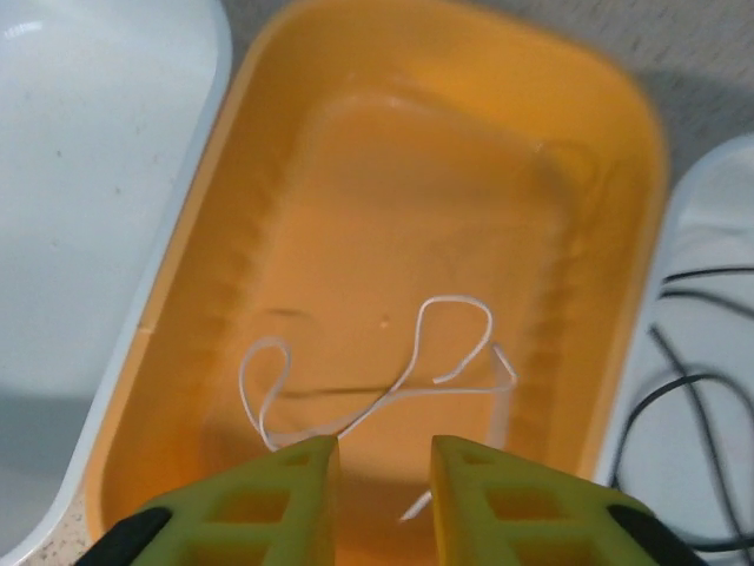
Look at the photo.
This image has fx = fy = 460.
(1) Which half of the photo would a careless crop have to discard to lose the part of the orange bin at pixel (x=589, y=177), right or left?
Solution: right
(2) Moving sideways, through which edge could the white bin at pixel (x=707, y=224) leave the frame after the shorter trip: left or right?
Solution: right
